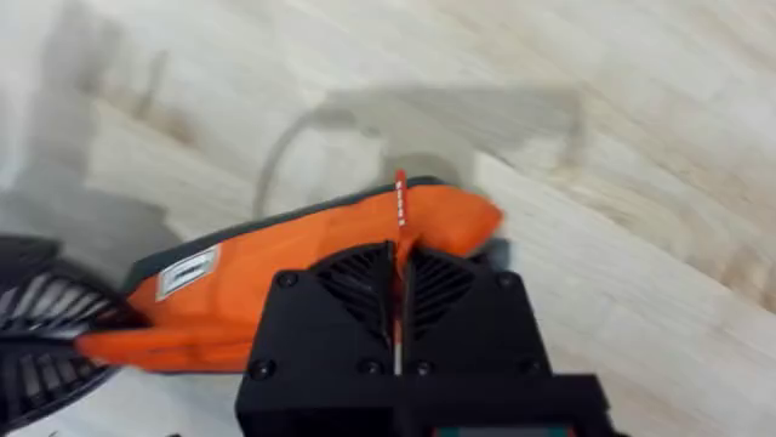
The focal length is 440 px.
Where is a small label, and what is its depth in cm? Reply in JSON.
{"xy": [192, 267], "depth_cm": 24.5}
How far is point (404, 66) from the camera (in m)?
0.277
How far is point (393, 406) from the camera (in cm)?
10.8
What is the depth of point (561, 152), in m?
0.291
